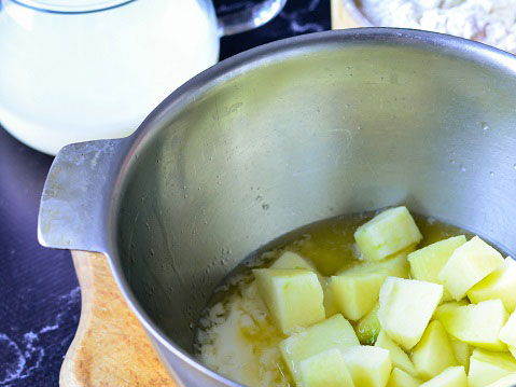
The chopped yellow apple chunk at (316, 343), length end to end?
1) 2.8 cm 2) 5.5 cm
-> 1)
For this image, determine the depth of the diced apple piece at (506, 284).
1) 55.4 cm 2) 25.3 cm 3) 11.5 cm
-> 1)
